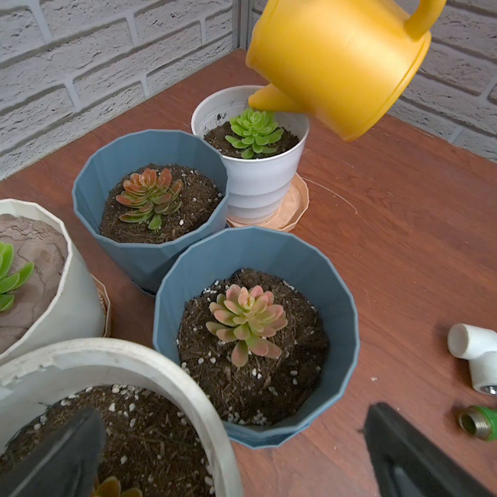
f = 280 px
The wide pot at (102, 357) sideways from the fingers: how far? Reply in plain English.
Roughly 7.5 cm left.

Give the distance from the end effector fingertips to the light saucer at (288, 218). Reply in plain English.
31.4 cm.

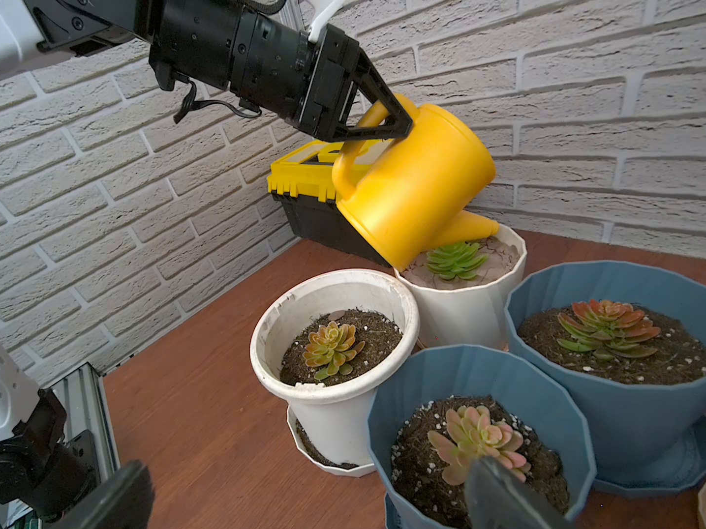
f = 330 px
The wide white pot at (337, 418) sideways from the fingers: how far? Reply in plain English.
Roughly 2.1 cm right.

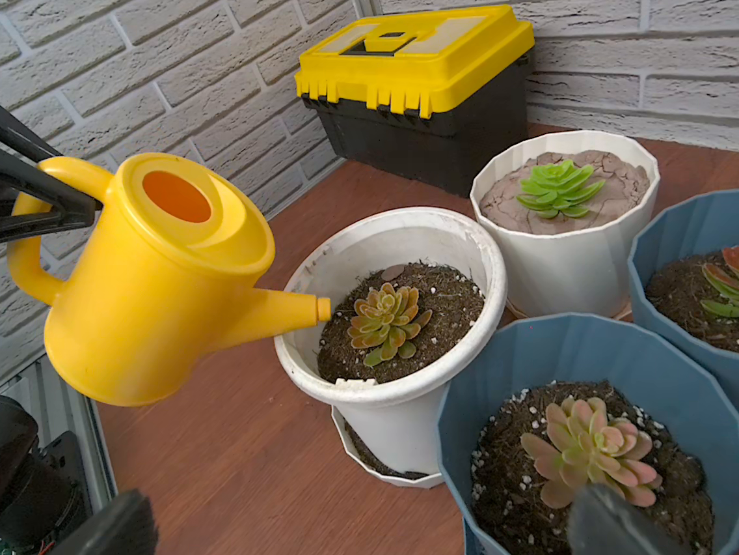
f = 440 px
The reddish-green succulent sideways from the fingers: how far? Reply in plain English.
Roughly 1.3 cm right.

